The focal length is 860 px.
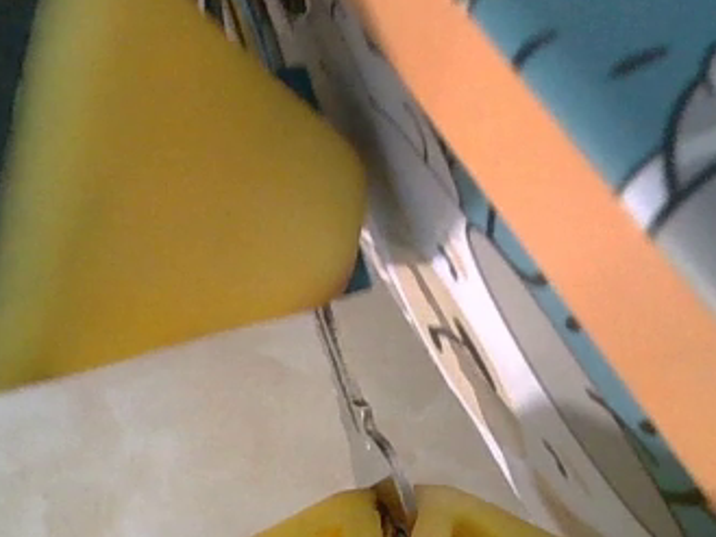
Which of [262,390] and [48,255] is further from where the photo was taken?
[262,390]

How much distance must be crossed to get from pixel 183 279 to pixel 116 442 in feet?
0.28

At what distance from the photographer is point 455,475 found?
12.8cm

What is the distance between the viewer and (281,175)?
73mm

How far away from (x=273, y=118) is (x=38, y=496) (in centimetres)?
9.5

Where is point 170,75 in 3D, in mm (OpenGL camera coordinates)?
(-13, 14, -61)

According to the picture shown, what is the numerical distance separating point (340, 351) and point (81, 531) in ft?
0.16

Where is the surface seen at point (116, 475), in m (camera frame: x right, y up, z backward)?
(-0.038, -0.033, -0.139)

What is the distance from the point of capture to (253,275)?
0.238 ft

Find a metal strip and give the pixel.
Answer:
[349, 381]

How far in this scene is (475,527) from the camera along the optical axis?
83mm

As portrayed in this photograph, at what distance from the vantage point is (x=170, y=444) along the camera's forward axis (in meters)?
0.14

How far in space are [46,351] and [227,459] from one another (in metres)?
0.08

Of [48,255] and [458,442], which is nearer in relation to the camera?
[48,255]

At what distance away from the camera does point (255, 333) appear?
0.469ft

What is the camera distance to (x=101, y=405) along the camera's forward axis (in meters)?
0.14

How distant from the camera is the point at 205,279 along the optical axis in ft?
0.22
